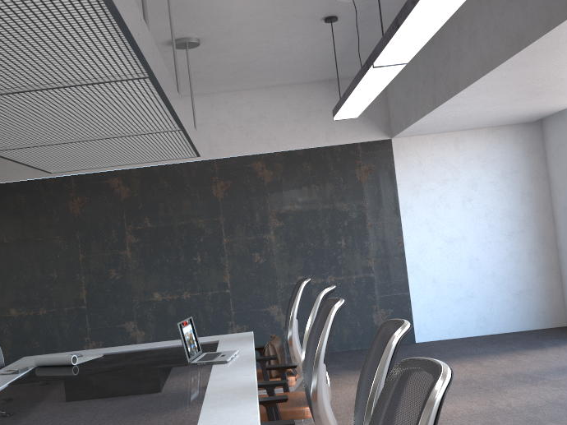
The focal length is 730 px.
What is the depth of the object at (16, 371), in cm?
519.9
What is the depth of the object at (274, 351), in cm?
556.6
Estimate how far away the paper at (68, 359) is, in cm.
547.2
